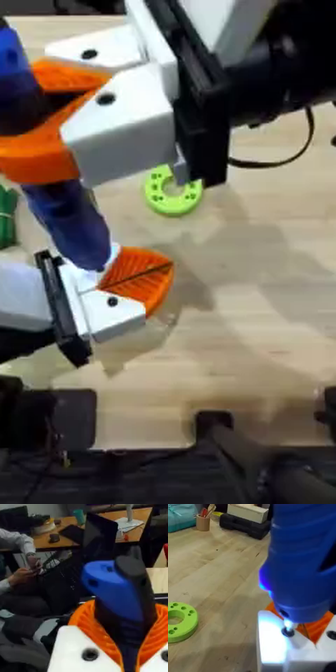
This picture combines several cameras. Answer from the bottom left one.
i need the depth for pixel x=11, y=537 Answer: 1665 mm
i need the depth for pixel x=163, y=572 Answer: 804 mm
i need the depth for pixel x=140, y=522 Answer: 1469 mm
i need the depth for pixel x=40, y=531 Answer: 1853 mm
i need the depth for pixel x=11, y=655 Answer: 543 mm
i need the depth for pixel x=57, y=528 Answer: 1839 mm
